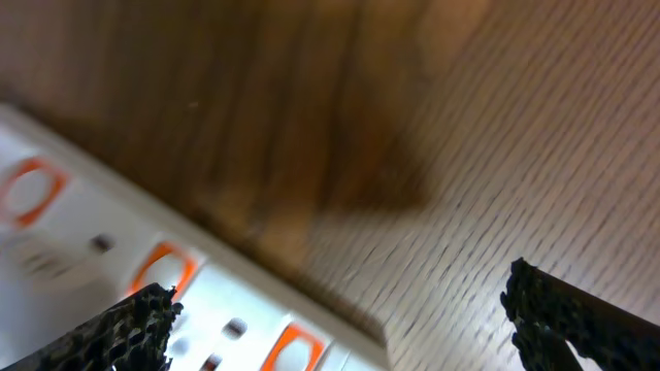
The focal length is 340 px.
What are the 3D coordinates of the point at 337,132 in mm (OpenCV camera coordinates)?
(4, -19, 125)

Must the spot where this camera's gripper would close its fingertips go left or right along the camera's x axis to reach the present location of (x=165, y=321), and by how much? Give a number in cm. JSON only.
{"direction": "left", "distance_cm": 4.3}

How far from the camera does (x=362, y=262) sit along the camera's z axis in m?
0.13

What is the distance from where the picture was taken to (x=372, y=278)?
132mm

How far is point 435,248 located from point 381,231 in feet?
0.07

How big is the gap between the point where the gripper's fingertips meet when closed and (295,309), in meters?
0.03

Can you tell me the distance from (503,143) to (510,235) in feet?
0.12

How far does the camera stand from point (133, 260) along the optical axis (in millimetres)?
111

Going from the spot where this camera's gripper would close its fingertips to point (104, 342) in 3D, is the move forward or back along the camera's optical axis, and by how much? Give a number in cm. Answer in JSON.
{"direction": "back", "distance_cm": 2.7}

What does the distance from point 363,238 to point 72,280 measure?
3.70 inches

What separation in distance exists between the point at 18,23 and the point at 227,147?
0.301 feet

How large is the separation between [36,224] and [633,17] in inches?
8.40

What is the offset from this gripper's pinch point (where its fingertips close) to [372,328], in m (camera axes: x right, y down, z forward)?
(0.019, 0.023, 0.040)

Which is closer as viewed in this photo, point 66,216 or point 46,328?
point 46,328

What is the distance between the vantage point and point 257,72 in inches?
4.87

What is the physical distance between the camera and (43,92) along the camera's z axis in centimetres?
12.9

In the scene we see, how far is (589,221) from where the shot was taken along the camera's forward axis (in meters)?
0.12

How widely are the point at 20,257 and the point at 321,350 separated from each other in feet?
0.30

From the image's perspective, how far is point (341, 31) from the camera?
120 millimetres

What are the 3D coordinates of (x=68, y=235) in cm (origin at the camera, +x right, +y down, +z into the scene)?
(-8.6, 1.7, 11.0)

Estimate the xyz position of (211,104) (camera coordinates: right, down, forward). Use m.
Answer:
(-0.044, -0.030, 0.126)

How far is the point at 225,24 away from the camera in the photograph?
122 millimetres

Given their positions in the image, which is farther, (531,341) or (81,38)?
(81,38)

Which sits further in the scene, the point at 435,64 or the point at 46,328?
the point at 435,64

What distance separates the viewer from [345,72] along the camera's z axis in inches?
4.80
